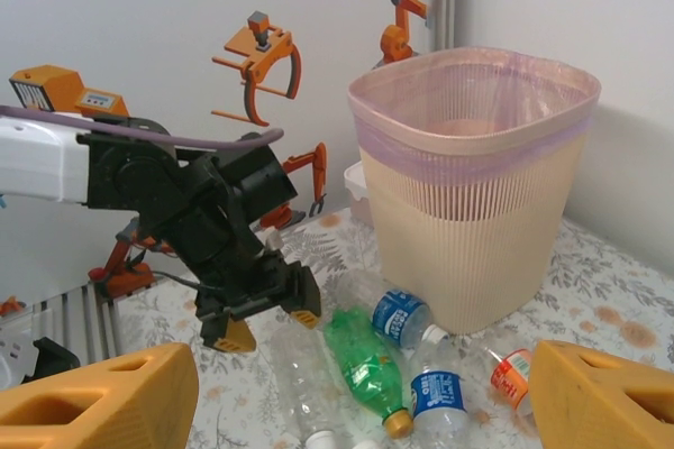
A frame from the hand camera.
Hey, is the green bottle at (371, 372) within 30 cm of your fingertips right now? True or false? False.
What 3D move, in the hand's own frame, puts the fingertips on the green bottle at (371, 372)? Right by 1.1 cm, then down by 31.5 cm, then forward by 29.0 cm.
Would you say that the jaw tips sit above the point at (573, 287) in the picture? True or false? False.
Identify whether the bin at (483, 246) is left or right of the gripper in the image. Right.
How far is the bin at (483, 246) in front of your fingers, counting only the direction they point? Approx. 35.2 cm.
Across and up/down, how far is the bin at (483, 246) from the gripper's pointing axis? Right by 13.6 cm, then down by 18.9 cm.
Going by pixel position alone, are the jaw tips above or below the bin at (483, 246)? Below.
